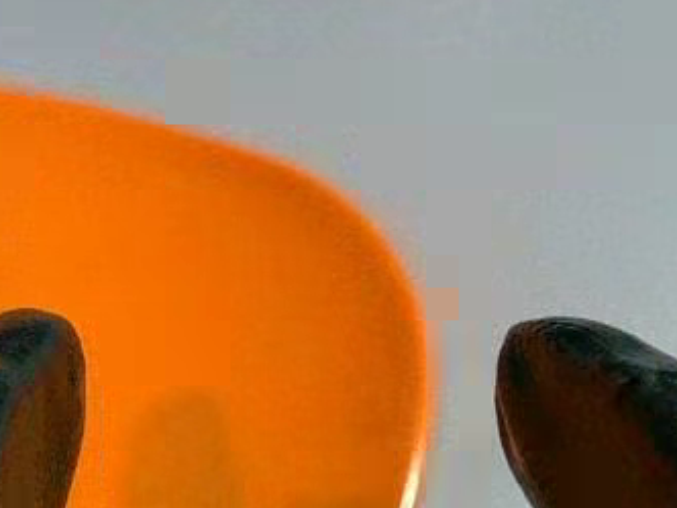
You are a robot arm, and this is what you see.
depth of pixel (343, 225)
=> roughly 17.2 cm
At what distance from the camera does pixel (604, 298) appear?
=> roughly 16.3 cm
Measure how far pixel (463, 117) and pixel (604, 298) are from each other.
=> roughly 6.7 cm
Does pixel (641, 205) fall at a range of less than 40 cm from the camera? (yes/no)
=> yes
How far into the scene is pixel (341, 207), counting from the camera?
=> roughly 17.6 cm
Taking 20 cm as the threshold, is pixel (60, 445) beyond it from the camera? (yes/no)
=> no
